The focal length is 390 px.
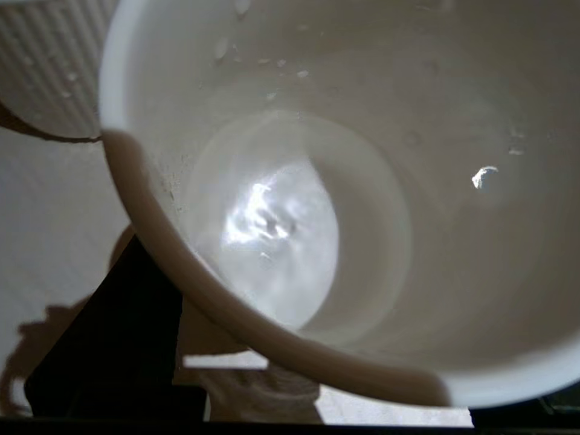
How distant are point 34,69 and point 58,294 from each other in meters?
0.107

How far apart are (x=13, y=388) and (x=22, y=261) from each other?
0.061 metres

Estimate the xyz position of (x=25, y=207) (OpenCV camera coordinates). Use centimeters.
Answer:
(-14.2, -0.5, 20.4)

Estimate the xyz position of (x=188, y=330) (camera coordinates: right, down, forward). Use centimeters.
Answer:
(-5.0, 5.5, 18.9)

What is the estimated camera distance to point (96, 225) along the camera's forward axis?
208mm

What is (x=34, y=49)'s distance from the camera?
0.162m

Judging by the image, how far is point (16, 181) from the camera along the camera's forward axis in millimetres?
208

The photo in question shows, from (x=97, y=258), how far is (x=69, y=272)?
15mm

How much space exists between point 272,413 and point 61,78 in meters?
0.186

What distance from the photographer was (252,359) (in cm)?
19.1

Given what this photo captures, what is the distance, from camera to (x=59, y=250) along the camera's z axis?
0.654 feet

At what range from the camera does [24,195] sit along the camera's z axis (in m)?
0.206

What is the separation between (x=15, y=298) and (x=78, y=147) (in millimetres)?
88

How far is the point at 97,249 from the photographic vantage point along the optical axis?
0.667ft

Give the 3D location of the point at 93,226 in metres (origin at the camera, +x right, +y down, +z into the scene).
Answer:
(-0.106, 0.005, 0.207)

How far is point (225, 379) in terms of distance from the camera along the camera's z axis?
18.7 cm

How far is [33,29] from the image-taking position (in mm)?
154
